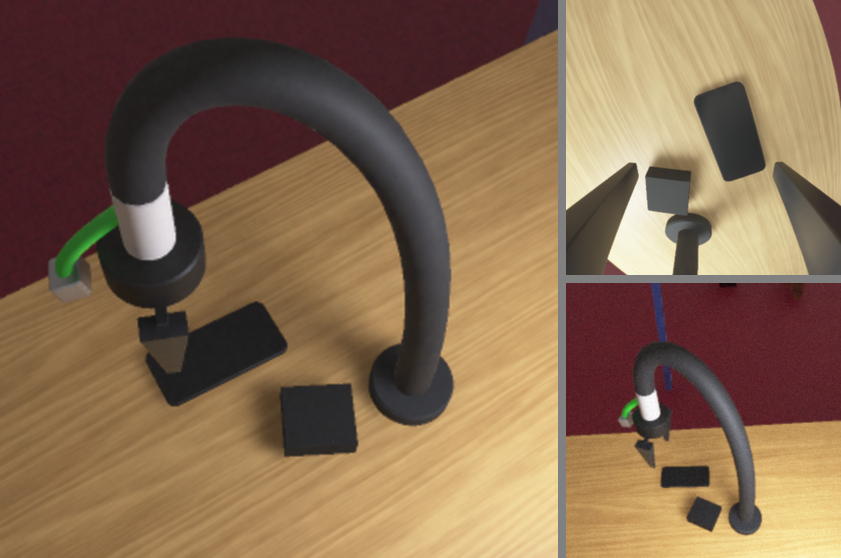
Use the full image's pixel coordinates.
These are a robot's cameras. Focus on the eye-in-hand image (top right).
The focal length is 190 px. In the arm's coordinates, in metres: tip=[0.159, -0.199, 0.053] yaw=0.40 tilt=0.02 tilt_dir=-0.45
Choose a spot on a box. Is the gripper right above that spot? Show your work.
Box: at (668, 189)
Spot straight below the gripper: (704, 106)
Gap right in the image: about -0.056 m
Gap up in the image: about -0.122 m
Image right, in the arm's axes = (cos(yaw), sin(yaw)) = (cos(0.40), sin(0.40)) = (0.921, 0.389)
Image up, in the arm's axes = (-sin(yaw), cos(yaw)) = (-0.389, 0.921)
Move = gap right * image right + gap up * image up = -0.056 * (0.921, 0.389) + (-0.122) * (-0.389, 0.921) = (-0.004, -0.134) m
Goal = tip + move = (0.159, -0.199) + (-0.004, -0.134) = (0.155, -0.333) m
Length of the move = sqrt((-0.004)^2 + (-0.134)^2) = 0.134 m
Lined up (within 0.02 m)? 0.134 >= 0.02, so no
